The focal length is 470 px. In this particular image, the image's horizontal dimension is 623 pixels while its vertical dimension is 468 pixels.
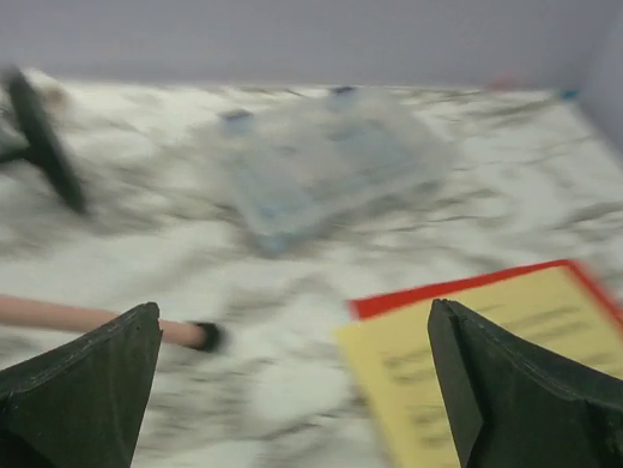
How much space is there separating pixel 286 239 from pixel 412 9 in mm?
323

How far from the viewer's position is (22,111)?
0.327 meters

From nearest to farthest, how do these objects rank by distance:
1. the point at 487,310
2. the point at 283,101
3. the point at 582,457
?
1. the point at 582,457
2. the point at 487,310
3. the point at 283,101

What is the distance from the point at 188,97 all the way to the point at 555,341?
1.457 feet

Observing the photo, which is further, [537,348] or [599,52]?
[599,52]

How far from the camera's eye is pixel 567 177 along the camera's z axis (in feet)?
1.720

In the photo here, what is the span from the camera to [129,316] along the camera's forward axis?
13.1cm

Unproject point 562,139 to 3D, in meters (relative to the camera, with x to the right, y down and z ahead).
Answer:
(0.312, -0.117, 0.581)

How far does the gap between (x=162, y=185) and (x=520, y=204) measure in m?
0.353

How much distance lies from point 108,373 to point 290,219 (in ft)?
0.843

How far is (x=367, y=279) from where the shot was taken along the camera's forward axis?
0.383m

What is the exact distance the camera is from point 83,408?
10.0 cm

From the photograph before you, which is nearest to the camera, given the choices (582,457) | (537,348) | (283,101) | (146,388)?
(582,457)

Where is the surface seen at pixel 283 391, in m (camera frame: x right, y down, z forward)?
(-0.019, 0.104, 0.306)

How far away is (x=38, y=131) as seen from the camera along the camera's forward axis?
0.337 meters

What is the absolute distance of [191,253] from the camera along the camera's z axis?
37.8 cm

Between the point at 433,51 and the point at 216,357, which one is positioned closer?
the point at 216,357

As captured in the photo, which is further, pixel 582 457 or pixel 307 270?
pixel 307 270

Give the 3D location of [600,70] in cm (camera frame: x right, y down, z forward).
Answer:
(36.7, -20.7, 59.5)

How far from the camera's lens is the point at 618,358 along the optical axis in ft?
1.166

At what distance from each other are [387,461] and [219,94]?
0.432 meters

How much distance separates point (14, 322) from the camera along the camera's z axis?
205 mm

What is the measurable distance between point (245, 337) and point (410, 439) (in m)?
0.130
